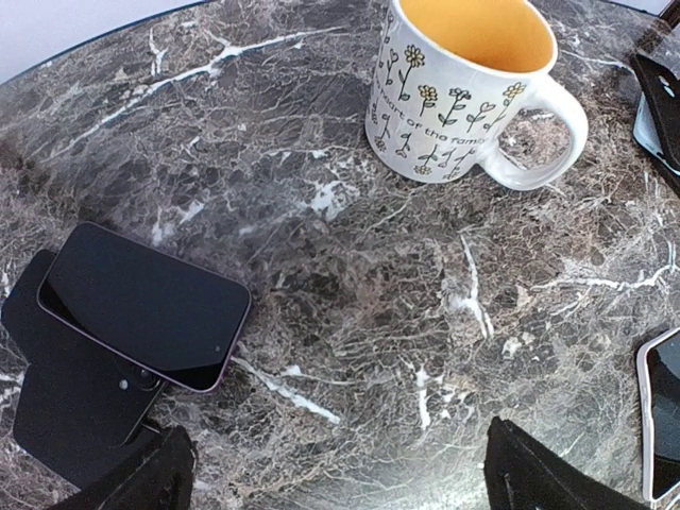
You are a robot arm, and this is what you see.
### please estimate depth for pixel (546, 105)
I need it in cm.
~14.7 cm

### Does pixel (490, 82) or pixel (70, 347) sit farther from the camera?
Pixel (70, 347)

### Pixel (384, 326) to pixel (134, 293), how far? I need it in cm.
~15.7 cm

